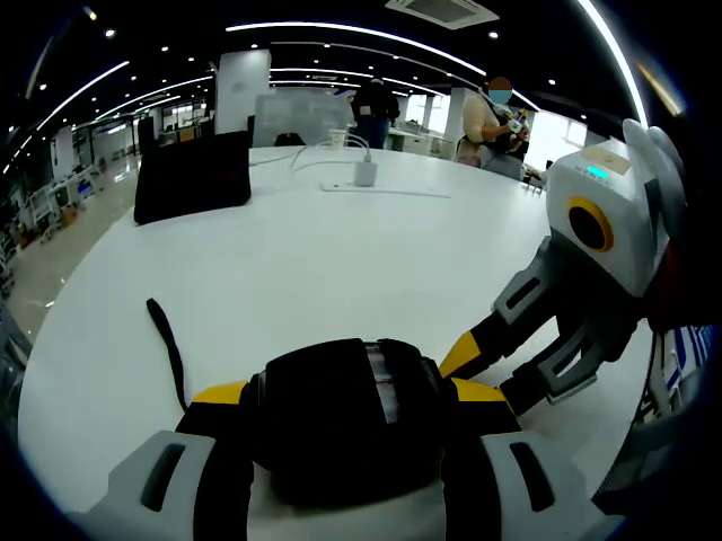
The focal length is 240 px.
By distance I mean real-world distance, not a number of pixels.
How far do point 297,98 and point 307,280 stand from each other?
3.553ft

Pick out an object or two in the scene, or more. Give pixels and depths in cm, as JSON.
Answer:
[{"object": "tape measure", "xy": [344, 416], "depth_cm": 6.6}, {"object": "tablet", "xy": [192, 175], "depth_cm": 31.6}]

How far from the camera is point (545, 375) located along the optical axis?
87mm

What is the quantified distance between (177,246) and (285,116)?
95.9 cm

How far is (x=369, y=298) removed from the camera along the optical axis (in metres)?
0.23

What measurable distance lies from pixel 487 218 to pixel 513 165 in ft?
3.77

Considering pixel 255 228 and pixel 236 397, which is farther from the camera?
pixel 255 228

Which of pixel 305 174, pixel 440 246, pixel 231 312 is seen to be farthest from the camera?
pixel 305 174

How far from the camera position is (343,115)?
97.2 centimetres

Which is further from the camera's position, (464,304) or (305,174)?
(305,174)

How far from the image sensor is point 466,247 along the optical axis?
33.4 centimetres

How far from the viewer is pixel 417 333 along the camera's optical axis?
0.20 m

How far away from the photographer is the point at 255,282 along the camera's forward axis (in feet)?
0.73

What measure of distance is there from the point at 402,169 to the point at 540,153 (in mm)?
5437

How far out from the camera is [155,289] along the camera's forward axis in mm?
191

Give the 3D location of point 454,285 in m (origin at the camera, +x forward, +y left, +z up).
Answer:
(0.256, -0.112, -0.012)

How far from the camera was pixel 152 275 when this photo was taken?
0.676 feet

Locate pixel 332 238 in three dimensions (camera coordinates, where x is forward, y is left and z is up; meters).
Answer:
(0.305, 0.030, 0.047)
